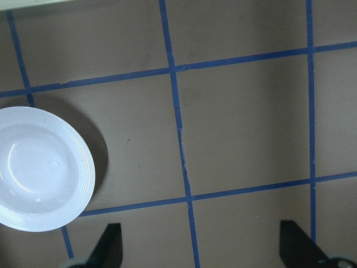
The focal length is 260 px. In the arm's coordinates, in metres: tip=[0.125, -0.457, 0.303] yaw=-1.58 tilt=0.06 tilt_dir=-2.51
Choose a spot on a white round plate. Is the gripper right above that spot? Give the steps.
White round plate: pixel (39, 168)
Where the gripper would land: (180, 138)
Error right in the image ≈ -0.252 m
Error up in the image ≈ -0.044 m
Image right, in the arm's axes = (cos(yaw), sin(yaw)) = (cos(-1.58), sin(-1.58)) = (-0.009, -1.000)
Image up, in the arm's axes = (-sin(yaw), cos(yaw)) = (1.000, -0.009)
Move = error right × image right + error up × image up = -0.252 × (-0.009, -1.000) + (-0.044) × (1.000, -0.009) = (-0.042, 0.252) m
Target = tip + move = (0.125, -0.457) + (-0.042, 0.252) = (0.083, -0.205) m
Distance to move = √((-0.042)² + 0.252²) = 0.255 m
Lined up (within 0.02 m)? 0.255 ≥ 0.02, so no
